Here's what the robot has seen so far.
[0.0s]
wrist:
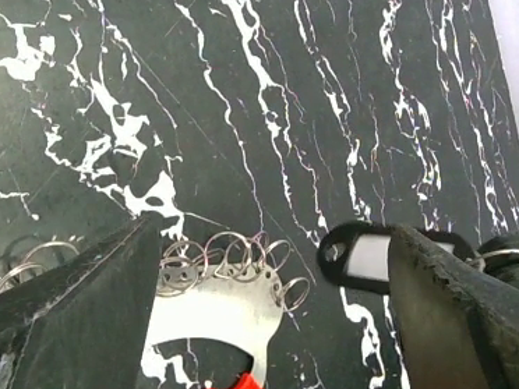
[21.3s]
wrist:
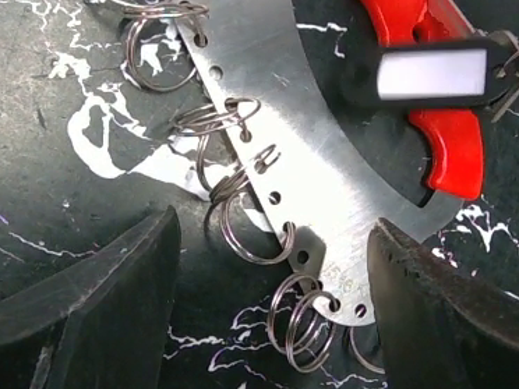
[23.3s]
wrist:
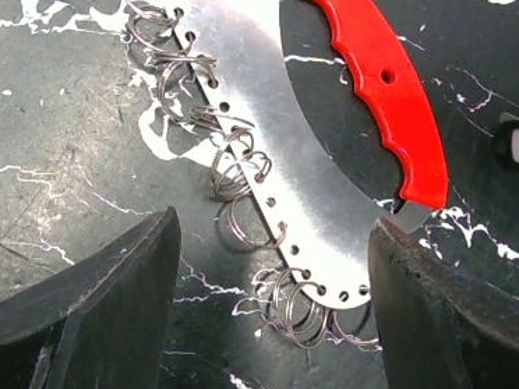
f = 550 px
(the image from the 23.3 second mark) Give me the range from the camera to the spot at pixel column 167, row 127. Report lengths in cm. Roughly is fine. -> roughly 20 cm
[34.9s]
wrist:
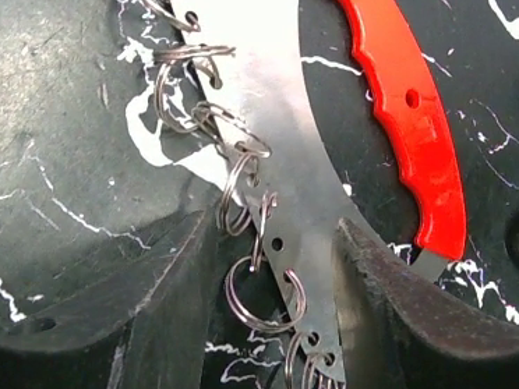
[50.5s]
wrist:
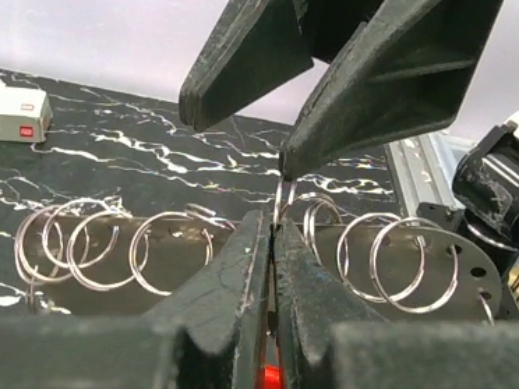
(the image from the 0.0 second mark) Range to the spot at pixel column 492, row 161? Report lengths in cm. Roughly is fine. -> roughly 56 cm
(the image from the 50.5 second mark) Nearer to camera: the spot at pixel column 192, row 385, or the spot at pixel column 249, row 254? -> the spot at pixel column 192, row 385
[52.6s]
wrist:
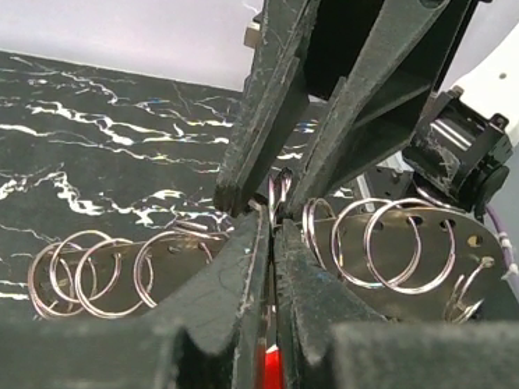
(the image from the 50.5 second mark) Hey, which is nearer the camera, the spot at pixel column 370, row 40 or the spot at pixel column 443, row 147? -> the spot at pixel column 370, row 40
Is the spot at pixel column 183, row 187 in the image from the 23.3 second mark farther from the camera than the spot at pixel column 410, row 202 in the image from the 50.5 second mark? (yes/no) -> no
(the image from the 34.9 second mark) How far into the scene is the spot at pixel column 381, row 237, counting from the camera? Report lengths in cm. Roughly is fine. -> roughly 18 cm
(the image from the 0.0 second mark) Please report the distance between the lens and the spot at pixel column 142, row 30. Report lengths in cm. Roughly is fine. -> roughly 25 cm
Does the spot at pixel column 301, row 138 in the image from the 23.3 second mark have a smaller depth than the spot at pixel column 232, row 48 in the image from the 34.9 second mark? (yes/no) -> no
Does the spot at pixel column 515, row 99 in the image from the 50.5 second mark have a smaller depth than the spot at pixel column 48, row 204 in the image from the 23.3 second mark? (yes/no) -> no
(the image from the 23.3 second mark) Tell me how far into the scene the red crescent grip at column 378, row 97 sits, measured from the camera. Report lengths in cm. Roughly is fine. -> roughly 22 cm
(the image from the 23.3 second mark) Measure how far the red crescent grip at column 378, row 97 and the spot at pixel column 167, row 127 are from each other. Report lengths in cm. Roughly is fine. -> roughly 9 cm
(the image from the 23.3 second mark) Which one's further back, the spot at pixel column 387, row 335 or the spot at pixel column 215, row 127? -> the spot at pixel column 215, row 127
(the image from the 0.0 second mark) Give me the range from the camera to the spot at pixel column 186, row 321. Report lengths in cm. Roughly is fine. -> roughly 26 cm
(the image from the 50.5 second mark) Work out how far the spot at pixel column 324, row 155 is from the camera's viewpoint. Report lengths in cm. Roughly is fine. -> roughly 15 cm
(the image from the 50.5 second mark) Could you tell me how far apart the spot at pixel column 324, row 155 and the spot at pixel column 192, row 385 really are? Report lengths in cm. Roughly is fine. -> roughly 11 cm
